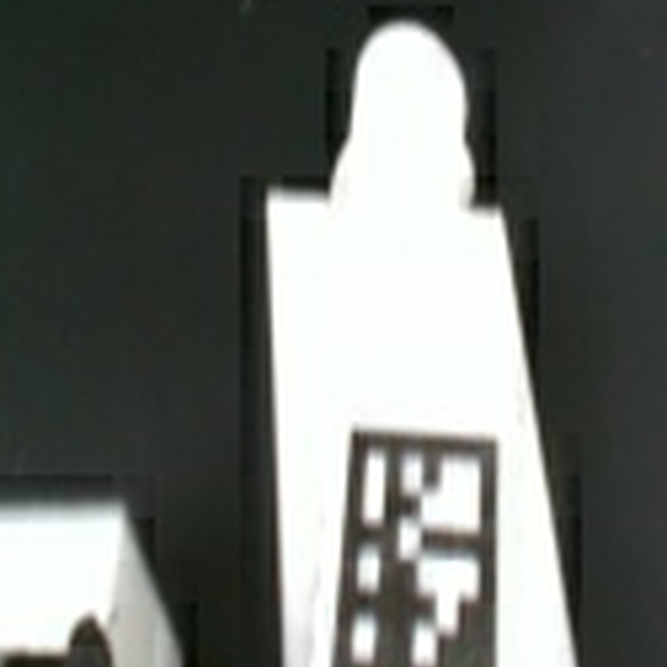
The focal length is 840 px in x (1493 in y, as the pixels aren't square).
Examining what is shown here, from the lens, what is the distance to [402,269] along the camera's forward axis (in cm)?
11.9

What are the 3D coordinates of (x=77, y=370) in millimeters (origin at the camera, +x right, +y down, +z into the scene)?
(-48, 4, 164)

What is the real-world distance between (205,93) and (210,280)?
0.092ft

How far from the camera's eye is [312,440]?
112 mm

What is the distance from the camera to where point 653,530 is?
137mm

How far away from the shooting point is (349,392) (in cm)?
11.3

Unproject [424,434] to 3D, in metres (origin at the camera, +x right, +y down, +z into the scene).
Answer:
(0.012, 0.007, 0.110)

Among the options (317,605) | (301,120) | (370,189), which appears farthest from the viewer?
(301,120)

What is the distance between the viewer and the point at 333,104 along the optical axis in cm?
17.7

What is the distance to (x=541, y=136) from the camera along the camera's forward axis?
166 mm

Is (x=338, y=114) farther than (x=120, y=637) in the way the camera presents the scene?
Yes

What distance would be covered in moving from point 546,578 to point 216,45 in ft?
0.369

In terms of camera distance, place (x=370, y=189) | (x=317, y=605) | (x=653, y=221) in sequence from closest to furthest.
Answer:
(x=317, y=605), (x=370, y=189), (x=653, y=221)

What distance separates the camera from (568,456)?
0.144 metres

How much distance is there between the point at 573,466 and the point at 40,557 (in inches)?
3.31

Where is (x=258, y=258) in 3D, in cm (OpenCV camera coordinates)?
(-1.5, -0.8, 16.7)

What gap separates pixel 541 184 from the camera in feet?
0.533

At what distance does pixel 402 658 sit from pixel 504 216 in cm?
7.5

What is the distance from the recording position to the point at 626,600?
135 mm

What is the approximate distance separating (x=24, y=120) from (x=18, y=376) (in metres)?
0.037

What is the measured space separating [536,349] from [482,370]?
0.043 meters

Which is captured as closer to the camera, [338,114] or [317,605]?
[317,605]
